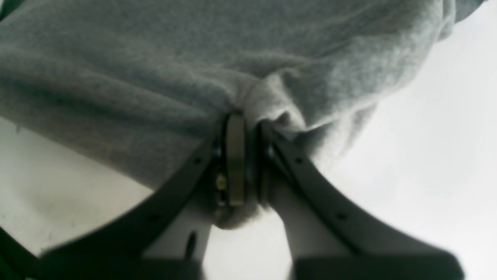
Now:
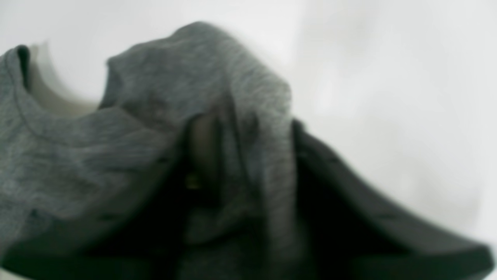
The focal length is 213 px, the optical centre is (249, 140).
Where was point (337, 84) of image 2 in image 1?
out of view
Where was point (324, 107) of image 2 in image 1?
out of view
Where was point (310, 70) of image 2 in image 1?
out of view
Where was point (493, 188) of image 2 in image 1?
out of view
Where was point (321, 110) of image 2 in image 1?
out of view
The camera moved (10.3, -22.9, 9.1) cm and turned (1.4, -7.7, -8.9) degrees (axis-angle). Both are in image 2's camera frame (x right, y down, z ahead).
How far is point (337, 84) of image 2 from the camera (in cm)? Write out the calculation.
In image 1: out of view, so can't triangulate
Estimated depth ≈ 14.0 cm
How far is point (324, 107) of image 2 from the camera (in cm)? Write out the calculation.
In image 1: out of view, so can't triangulate
Estimated depth ≈ 13.9 cm
